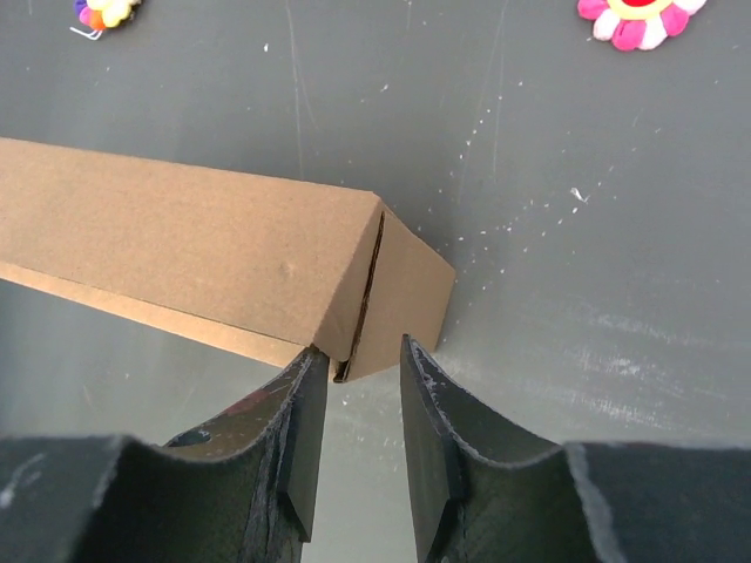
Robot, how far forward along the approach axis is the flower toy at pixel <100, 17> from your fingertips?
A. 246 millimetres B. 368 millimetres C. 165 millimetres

B

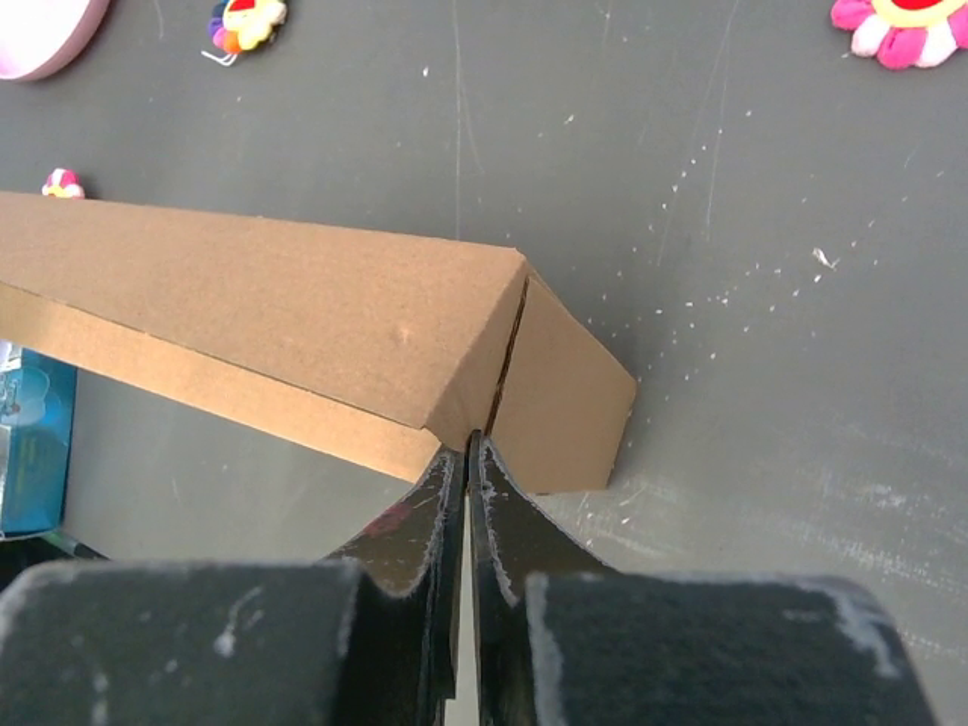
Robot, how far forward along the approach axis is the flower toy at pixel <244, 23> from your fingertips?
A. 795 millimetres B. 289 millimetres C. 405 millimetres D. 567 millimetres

C

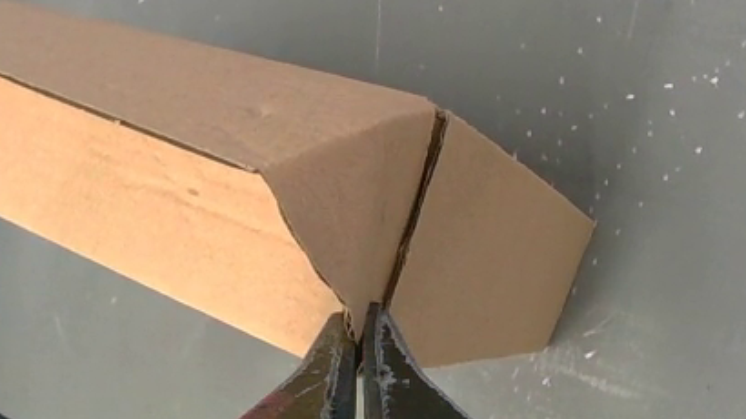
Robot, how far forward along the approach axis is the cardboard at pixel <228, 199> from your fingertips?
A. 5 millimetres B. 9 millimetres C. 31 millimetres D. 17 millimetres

C

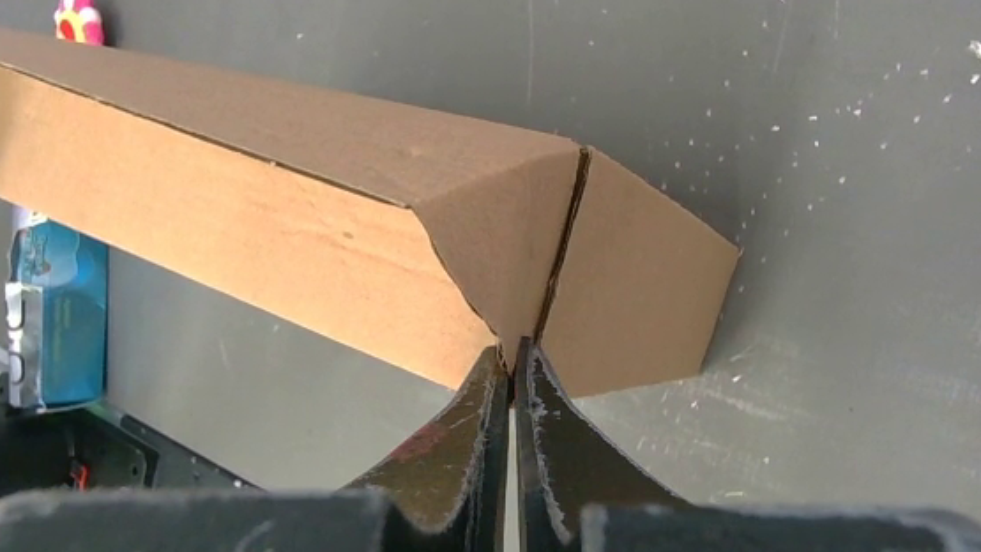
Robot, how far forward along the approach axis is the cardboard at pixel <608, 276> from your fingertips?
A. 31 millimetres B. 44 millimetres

B

